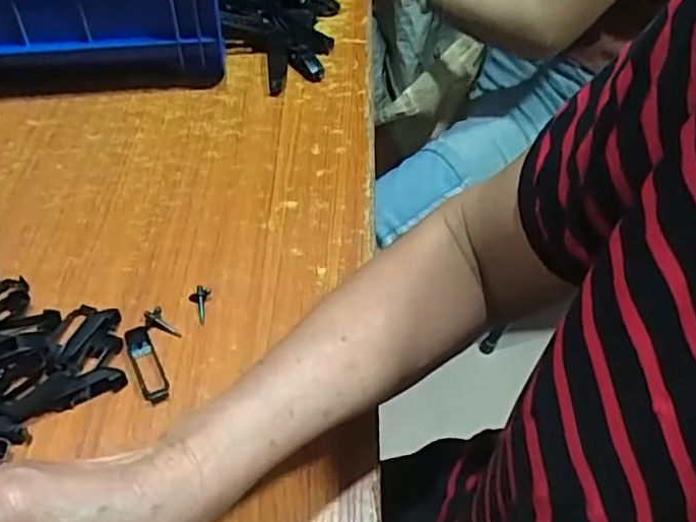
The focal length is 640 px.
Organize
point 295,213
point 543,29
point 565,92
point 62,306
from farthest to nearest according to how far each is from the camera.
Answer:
1. point 565,92
2. point 543,29
3. point 295,213
4. point 62,306

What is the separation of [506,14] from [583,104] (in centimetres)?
44.9

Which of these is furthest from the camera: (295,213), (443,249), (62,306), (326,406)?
(295,213)

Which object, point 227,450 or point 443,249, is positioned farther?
point 443,249

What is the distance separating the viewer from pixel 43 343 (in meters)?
0.422

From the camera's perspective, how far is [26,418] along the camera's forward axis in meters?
0.401

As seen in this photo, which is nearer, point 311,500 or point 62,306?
point 311,500

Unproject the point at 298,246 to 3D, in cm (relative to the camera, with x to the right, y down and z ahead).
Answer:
(-4.0, -1.2, 50.9)

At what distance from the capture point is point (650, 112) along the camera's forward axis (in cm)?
25.3

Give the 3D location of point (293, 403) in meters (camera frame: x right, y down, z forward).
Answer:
(-0.028, 0.071, 0.315)

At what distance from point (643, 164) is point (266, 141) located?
0.386m

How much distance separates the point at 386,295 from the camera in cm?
35.7

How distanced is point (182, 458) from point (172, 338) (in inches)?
6.90

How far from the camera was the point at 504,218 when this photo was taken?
351 millimetres

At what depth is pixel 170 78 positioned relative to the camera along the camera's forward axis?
628 mm

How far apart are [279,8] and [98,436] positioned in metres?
0.480

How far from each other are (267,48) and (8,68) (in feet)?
0.820

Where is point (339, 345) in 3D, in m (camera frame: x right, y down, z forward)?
(-0.005, 0.045, 0.337)

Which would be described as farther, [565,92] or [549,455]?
[565,92]

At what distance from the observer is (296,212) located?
0.533 m

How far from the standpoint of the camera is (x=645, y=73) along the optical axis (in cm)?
25.8

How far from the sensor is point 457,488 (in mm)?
474

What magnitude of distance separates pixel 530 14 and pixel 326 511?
1.861 feet
